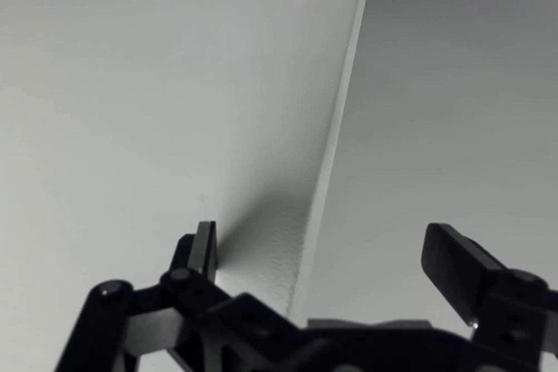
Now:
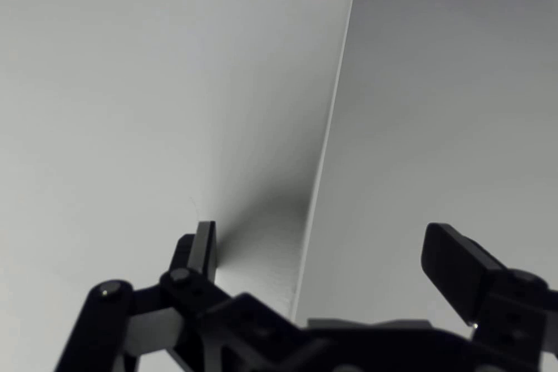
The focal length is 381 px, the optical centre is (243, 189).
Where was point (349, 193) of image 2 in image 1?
[363, 230]
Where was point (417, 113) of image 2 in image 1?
[426, 152]
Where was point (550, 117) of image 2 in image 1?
[553, 150]
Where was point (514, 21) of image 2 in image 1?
[523, 54]
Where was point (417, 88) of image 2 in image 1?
[426, 128]
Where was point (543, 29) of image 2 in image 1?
[552, 61]
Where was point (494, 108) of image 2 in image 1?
[499, 144]
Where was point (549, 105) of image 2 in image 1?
[553, 139]
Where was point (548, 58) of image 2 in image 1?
[555, 90]
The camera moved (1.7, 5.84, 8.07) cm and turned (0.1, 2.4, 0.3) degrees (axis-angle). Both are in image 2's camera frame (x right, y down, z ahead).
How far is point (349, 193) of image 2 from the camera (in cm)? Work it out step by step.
Match in image 1: (363, 230)
Lens distortion: small
Corrected for the turn = (363, 230) rotated by (-0.1, -2.4, -0.3) degrees = (346, 230)
Parallax in y = 230 - 193 = 37 px
Pixels from centre = 230 - 189 = 41 px
Depth = (focal length * move down - pixels from centre * move ahead) / parallax = (381 * 5.84 - 41 * 8.07) / 37 = (2225.04 - 330.87) / 37 = 1894.17 / 37 = 51.2 cm
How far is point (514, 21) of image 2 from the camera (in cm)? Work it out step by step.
Match in image 1: (523, 54)
Lens distortion: small
Corrected for the turn = (523, 54) rotated by (-0.1, -2.4, -0.3) degrees = (498, 57)
Parallax in y = 57 - 21 = 36 px
Pixels from centre = 57 - 189 = -132 px
Depth = (focal length * move down - pixels from centre * move ahead) / parallax = (381 * 5.84 - (-132) * 8.07) / 36 = (2225.04 - (-1065.24)) / 36 = 3290.28 / 36 = 91.4 cm
